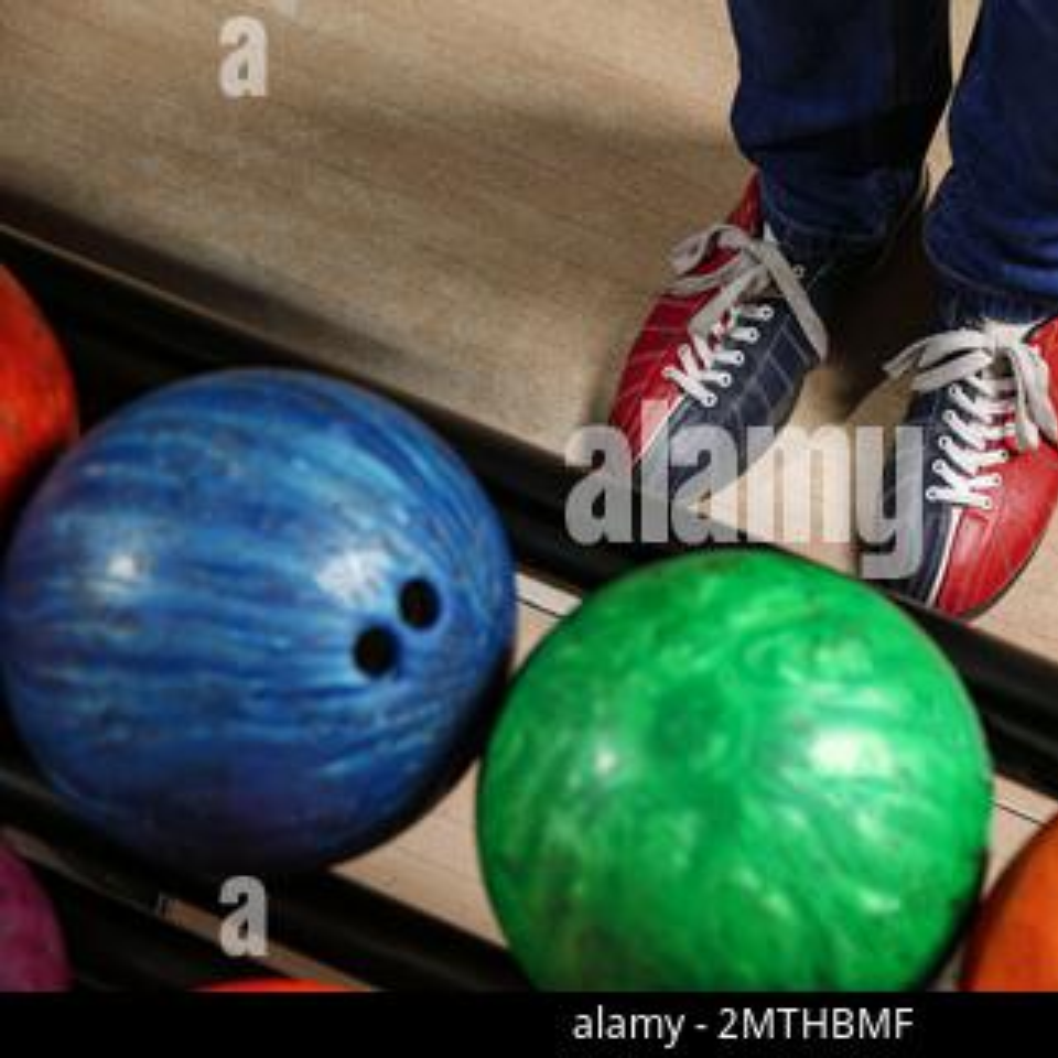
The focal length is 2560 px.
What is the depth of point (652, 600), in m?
1.186
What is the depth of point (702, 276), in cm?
168.0
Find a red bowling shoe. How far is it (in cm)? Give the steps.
Location: (983, 457)
Edge pixels: (940, 610), (1019, 328)
Size in pixels = sqrt((1019 - 940)^2 + (610 - 328)^2) = 293 px
Actual size: about 18.5 cm
Depth = focal length * actual size / size in pixels = 2560 * 18.5 / 293 = 161.6 cm
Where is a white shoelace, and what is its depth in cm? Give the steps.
Location: (983, 405)
Edge pixels: (980, 507), (983, 325)
Size in pixels = sqrt((983 - 980)^2 + (507 - 325)^2) = 182 px
Actual size: about 11.5 cm
Depth = focal length * actual size / size in pixels = 2560 * 11.5 / 182 = 161.8 cm
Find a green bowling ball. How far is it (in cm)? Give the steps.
Location: (735, 788)
Edge pixels: (484, 801), (986, 775)
Size in pixels = sqrt((986 - 484)^2 + (801 - 775)^2) = 503 px
Actual size: about 22.6 cm
Depth = focal length * actual size / size in pixels = 2560 * 22.6 / 503 = 115.0 cm
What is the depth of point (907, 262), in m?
1.747
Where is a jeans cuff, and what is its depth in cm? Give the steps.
Location: (838, 233)
Edge pixels: (772, 226), (910, 203)
Size in pixels = sqrt((910 - 772)^2 + (226 - 203)^2) = 140 px
Actual size: about 9.1 cm
Depth = focal length * actual size / size in pixels = 2560 * 9.1 / 140 = 166.4 cm
